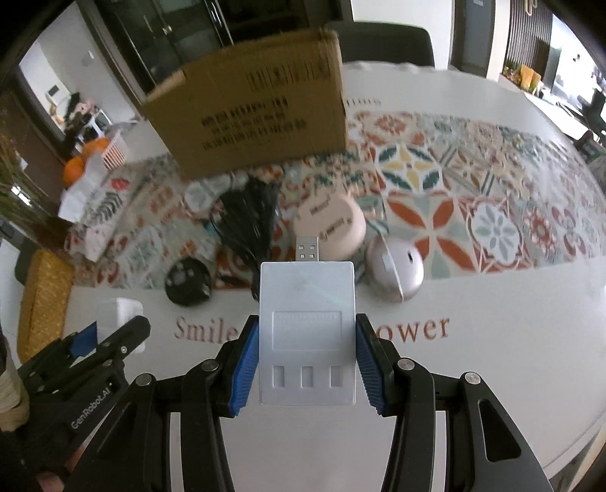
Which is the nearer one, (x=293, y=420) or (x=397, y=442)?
(x=397, y=442)

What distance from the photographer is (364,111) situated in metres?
0.323

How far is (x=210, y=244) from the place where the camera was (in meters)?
0.236

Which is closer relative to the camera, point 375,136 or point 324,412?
point 324,412

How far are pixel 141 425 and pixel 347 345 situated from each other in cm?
9.2

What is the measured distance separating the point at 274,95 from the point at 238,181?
0.130 meters

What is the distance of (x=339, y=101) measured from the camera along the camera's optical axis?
0.671 ft

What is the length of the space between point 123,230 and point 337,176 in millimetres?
358

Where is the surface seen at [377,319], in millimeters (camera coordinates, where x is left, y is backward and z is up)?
(-62, -191, -51)

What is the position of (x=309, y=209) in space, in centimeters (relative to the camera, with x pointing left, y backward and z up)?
(-0.2, -21.0, 4.7)

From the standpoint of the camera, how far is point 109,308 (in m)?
0.124

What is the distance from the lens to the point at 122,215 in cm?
32.7

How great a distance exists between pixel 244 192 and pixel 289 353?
195mm

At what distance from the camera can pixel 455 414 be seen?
0.055 metres

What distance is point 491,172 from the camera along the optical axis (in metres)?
0.233

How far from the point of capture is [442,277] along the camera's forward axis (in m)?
0.195

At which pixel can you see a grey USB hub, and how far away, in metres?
[306,332], 0.106 metres
